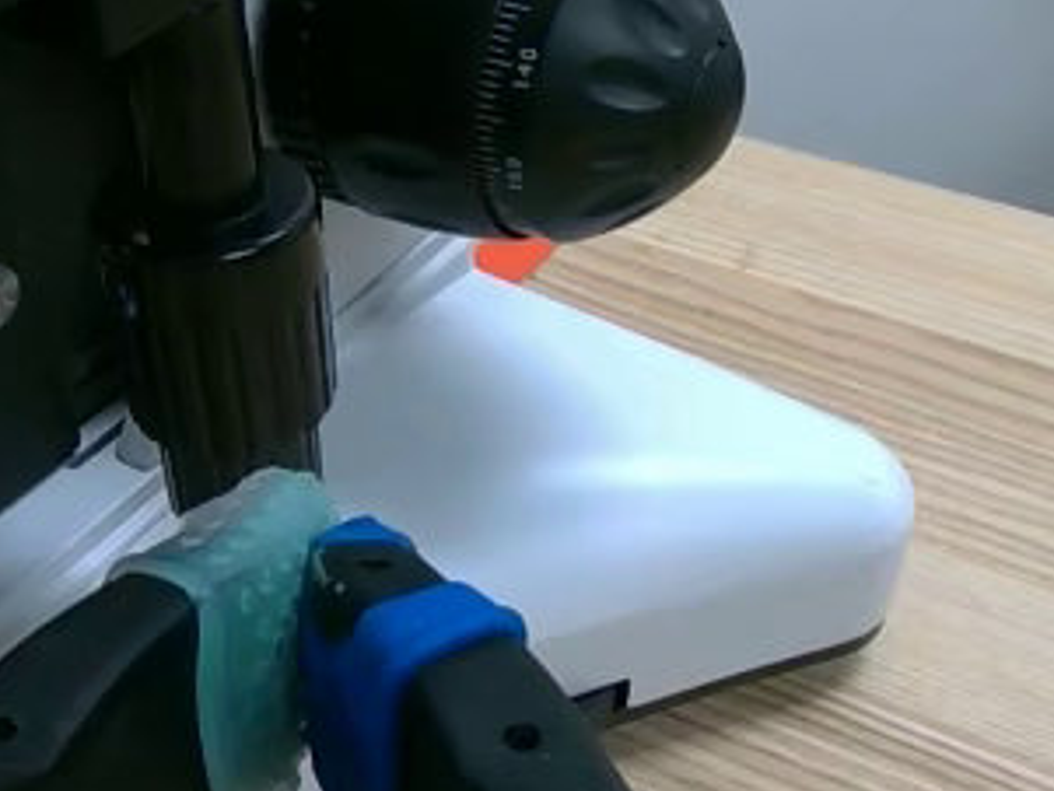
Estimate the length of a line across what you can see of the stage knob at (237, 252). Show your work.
True size: about 2.3 cm
Edges: (128, 261), (320, 246)
Size in pixels = sqrt((320 - 128)^2 + (261 - 246)^2) = 193 px
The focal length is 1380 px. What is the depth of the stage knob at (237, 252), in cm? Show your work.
Distance from the camera = focal length * true size / size in pixels = 1380 * 2.3 / 193 = 16.4 cm
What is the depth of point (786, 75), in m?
1.232
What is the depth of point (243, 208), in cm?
16.0
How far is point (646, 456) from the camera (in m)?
0.247
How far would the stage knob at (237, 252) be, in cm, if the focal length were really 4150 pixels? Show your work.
Distance from the camera = focal length * true size / size in pixels = 4150 * 2.3 / 193 = 49.5 cm
